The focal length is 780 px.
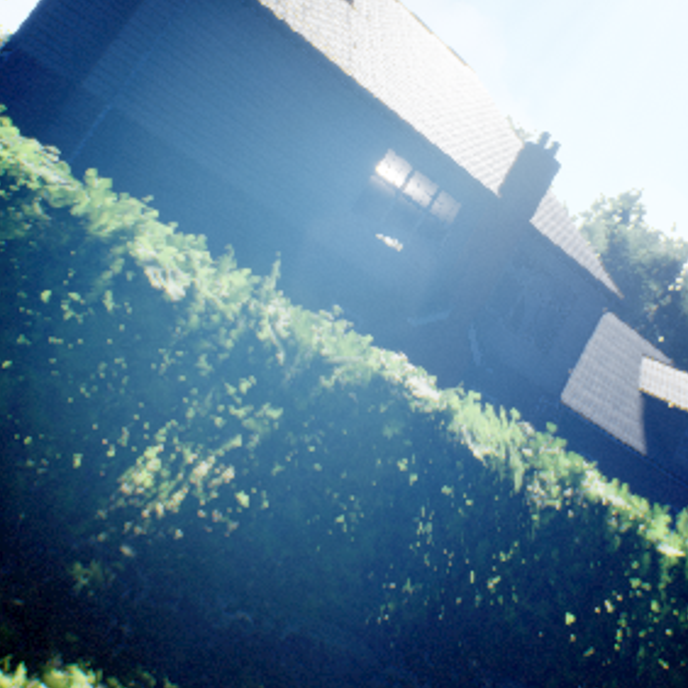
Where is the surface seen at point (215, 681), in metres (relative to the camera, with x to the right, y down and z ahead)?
(-0.80, 2.17, 6.05)

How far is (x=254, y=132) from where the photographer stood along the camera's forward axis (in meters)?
16.5

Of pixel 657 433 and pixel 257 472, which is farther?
pixel 657 433

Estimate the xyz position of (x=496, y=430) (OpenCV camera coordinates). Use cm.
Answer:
(190, 99, 984)

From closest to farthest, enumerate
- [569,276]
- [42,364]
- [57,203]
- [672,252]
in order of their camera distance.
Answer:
1. [57,203]
2. [42,364]
3. [569,276]
4. [672,252]

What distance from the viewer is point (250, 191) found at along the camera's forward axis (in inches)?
663

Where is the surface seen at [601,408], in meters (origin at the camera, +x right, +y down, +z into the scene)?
(8.04, 1.90, 24.41)

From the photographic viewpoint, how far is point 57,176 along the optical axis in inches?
229

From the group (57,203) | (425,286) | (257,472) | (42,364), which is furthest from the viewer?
(425,286)

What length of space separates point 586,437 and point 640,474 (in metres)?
3.10

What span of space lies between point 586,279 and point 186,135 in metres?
12.1

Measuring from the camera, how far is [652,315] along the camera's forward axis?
229 feet

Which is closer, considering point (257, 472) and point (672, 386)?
point (257, 472)

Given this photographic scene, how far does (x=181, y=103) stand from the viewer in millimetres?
15629

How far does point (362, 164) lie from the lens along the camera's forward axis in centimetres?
1782

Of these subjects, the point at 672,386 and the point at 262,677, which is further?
the point at 672,386

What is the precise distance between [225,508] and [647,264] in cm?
6946

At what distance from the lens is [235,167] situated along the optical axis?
16.5 metres

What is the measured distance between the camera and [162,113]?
15537 mm

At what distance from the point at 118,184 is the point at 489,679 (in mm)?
11031

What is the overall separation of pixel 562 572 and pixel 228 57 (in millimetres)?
11617

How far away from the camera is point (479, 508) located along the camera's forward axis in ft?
29.1

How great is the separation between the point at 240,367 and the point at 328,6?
13720 millimetres
